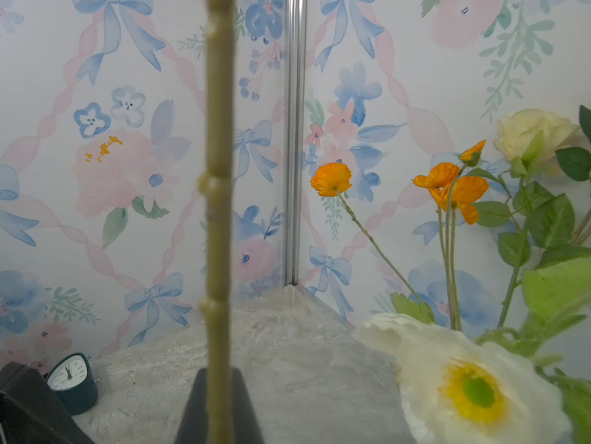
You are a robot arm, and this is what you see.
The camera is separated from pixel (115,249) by 63.1 centimeters.
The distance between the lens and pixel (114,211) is 60.4 centimeters.
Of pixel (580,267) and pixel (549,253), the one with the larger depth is pixel (549,253).
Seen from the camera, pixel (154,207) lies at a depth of 66.0 centimeters.
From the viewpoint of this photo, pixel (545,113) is 46.2 centimeters away.
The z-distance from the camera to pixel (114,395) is 56.5 centimeters.
